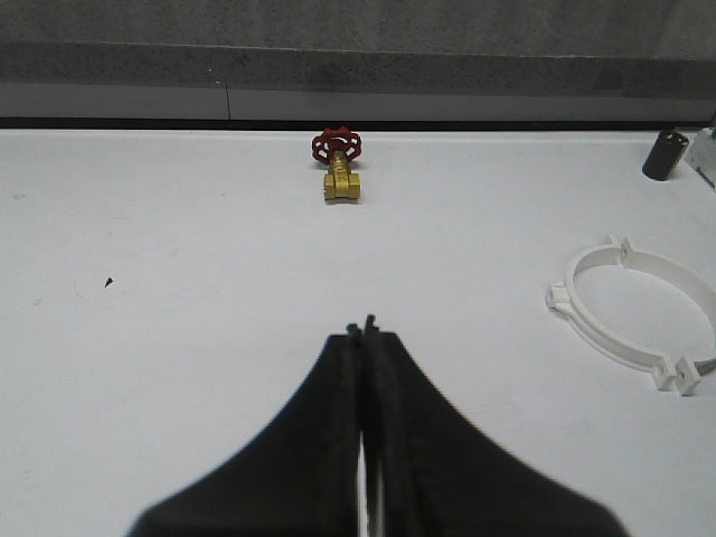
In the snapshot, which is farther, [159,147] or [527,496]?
[159,147]

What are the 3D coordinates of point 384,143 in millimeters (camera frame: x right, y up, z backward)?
(29, 114, -623)

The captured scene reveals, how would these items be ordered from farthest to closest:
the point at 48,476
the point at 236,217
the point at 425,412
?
the point at 236,217
the point at 48,476
the point at 425,412

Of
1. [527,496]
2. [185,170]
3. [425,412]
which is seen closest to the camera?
[527,496]

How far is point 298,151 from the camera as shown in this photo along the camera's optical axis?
59.9 cm

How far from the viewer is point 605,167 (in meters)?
0.618

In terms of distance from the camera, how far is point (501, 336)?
432 millimetres

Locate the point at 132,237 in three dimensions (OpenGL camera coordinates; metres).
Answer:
(-0.198, 0.005, -0.482)

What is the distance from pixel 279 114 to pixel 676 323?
1.447 ft

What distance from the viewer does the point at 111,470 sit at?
332mm

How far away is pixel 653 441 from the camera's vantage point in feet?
1.224

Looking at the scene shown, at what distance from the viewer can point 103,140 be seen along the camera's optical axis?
58.5cm

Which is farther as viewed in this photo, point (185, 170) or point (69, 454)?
point (185, 170)

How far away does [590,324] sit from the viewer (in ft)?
1.410

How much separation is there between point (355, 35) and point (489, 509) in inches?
23.69

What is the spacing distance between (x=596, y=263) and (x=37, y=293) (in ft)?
1.543

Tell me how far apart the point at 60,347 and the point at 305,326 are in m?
0.174

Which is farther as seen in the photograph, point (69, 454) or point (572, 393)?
point (572, 393)

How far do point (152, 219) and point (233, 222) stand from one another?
0.234 feet

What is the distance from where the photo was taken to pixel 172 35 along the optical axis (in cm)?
56.2

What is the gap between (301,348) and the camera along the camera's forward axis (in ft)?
1.342

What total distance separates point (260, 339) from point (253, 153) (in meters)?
0.248

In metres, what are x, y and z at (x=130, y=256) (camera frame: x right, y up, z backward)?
(-0.193, -0.011, -0.464)
